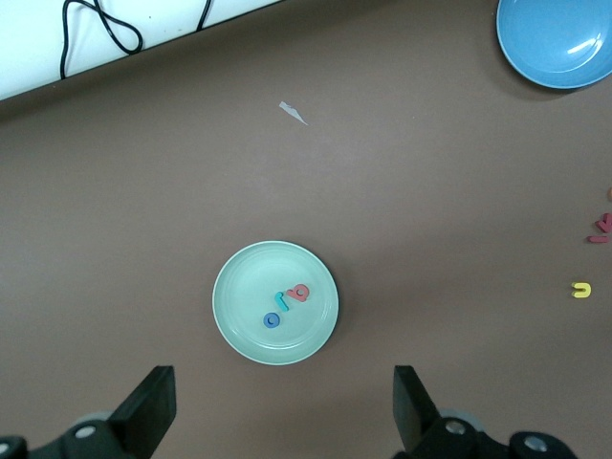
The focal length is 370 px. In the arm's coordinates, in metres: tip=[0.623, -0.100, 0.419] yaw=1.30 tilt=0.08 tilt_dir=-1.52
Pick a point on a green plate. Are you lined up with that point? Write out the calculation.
Green plate: pixel (266, 268)
Spot straight below the gripper: (323, 242)
Gap right in the picture ~ -0.092 m
Gap up in the picture ~ -0.040 m
Picture right, in the arm's axes = (cos(yaw), sin(yaw)) = (cos(1.30), sin(1.30)) = (0.267, 0.964)
Picture up, in the arm's axes = (-sin(yaw), cos(yaw)) = (-0.964, 0.267)
Move = gap right * picture right + gap up * picture up = -0.092 * (0.267, 0.964) + (-0.040) * (-0.964, 0.267) = (0.014, -0.099) m
Target = tip + move = (0.623, -0.100) + (0.014, -0.099) = (0.637, -0.199) m
Distance to move = sqrt(0.014**2 + (-0.099)**2) = 0.100 m
Lined up (within 0.02 m)? 0.100 >= 0.02, so no
